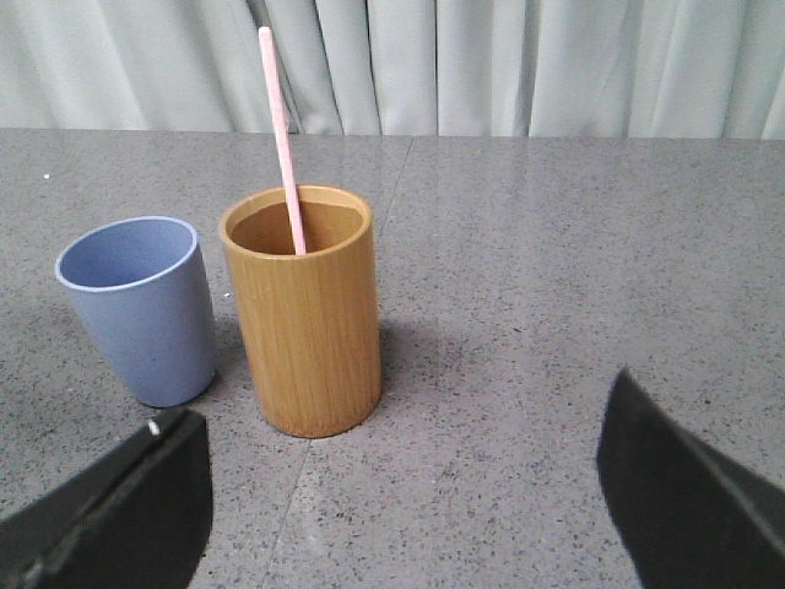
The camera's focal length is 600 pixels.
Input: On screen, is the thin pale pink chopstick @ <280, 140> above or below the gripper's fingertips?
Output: above
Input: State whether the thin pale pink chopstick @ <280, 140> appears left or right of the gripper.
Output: left
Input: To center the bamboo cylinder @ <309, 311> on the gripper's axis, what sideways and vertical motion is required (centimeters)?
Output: left by 4.5, down by 5.3
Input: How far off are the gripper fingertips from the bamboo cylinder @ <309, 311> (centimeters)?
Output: 20.0
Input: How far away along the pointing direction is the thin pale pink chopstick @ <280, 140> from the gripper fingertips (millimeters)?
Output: 248
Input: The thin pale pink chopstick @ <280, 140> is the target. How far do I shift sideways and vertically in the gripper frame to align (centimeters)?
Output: left by 6.6, up by 2.5
